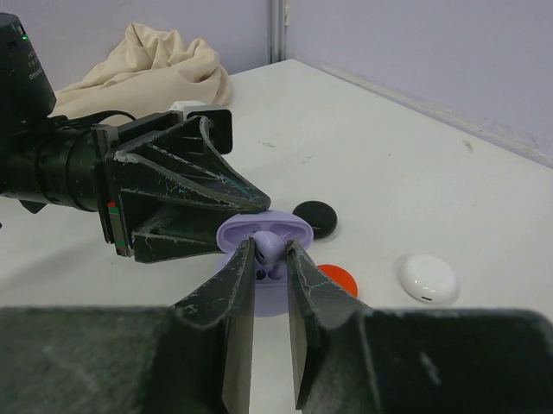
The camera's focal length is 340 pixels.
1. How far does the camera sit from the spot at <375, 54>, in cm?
59.9 centimetres
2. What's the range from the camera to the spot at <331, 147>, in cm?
48.9 centimetres
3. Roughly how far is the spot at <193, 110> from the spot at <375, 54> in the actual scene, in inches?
17.7 inches
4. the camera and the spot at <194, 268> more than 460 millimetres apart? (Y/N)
N
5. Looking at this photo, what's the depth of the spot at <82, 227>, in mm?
368 millimetres
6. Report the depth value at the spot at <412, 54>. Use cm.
54.6 centimetres
